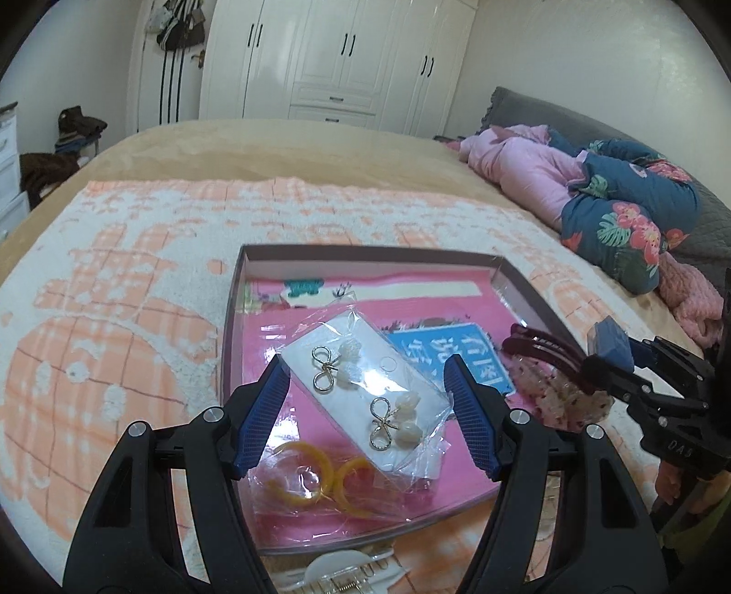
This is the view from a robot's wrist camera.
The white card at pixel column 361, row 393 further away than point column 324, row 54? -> nope
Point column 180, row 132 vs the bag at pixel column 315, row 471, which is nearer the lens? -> Looks like the bag at pixel column 315, row 471.
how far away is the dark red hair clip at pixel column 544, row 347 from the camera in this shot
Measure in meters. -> 0.215 meters or so.
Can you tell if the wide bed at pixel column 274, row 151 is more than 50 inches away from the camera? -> nope
